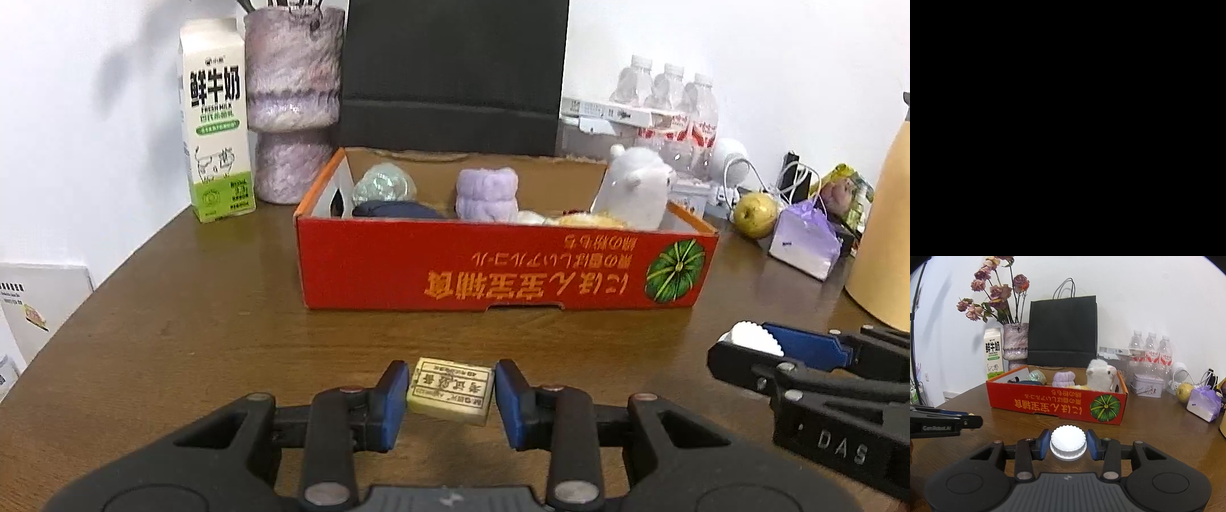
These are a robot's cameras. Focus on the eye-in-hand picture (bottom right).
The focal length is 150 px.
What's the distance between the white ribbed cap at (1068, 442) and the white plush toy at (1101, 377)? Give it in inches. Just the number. 7.5
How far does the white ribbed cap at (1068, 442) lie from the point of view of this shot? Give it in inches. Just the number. 5.2
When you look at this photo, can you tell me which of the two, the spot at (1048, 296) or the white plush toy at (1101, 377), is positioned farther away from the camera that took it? spot at (1048, 296)
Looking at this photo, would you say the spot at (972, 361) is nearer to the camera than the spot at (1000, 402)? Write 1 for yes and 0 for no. 0
